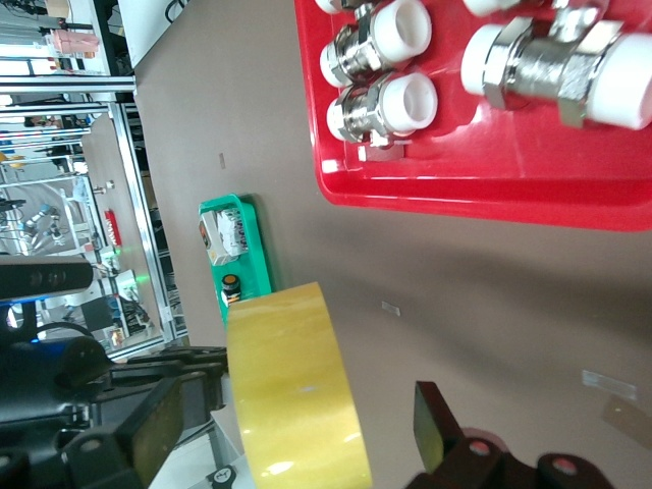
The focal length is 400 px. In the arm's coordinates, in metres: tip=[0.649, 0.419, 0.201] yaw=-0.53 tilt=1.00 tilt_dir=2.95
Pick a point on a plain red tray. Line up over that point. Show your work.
Plain red tray: pixel (485, 162)
Going straight down, the gripper lands at: (554, 264)
Gap right in the image ≈ -0.064 m
Gap up in the image ≈ 0.061 m
Image right, in the arm's axes = (cos(yaw), sin(yaw)) = (cos(-0.53), sin(-0.53)) = (0.863, -0.506)
Image up, in the arm's axes = (-sin(yaw), cos(yaw)) = (0.506, 0.863)
Move = gap right × image right + gap up × image up = -0.064 × (0.863, -0.506) + 0.061 × (0.506, 0.863) = (-0.024, 0.085) m
Target = tip + move = (0.649, 0.419) + (-0.024, 0.085) = (0.625, 0.504) m
Length of the move = √((-0.024)² + 0.085²) = 0.088 m
Lined up before moving (within 0.02 m)? 0.088 ≥ 0.02, so no
